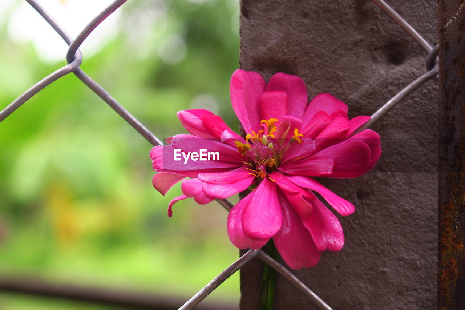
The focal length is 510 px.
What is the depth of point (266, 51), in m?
0.175
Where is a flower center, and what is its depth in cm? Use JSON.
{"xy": [266, 148], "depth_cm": 14.4}
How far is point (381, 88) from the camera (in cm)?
17.2
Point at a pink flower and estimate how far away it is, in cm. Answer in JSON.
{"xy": [273, 165], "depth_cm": 14.4}
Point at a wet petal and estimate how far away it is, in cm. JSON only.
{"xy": [295, 240], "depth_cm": 13.1}
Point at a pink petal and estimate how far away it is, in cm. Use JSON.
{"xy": [186, 169], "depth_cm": 13.5}
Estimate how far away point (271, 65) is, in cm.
17.6
